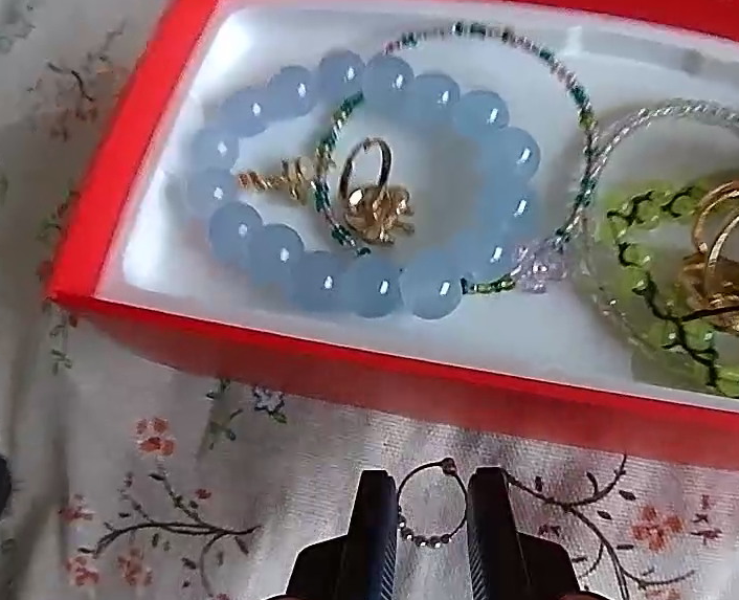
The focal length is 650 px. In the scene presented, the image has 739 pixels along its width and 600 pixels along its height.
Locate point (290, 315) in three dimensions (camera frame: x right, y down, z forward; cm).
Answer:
(-1.7, 0.3, 13.5)

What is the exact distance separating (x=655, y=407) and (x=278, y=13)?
13.2 centimetres

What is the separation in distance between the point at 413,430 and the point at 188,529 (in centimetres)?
6.7

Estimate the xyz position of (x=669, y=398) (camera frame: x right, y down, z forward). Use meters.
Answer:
(0.055, 0.018, 0.110)

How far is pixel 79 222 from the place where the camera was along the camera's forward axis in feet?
0.431

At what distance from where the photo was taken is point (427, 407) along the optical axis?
142 mm

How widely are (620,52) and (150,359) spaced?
0.494 ft

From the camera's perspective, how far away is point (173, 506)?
0.547 feet

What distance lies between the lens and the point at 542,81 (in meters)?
0.140

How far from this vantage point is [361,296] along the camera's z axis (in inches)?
5.09

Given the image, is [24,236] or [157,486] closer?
[157,486]

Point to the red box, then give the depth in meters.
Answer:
(536,400), 0.108 meters

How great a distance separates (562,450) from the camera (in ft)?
0.503

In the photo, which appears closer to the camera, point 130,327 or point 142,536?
point 130,327

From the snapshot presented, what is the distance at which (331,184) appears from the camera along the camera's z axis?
0.470 feet

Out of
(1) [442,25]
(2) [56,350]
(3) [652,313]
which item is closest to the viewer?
(3) [652,313]

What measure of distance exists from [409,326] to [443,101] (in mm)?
53

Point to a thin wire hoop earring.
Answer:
(431, 506)

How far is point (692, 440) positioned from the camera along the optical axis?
11.4 cm
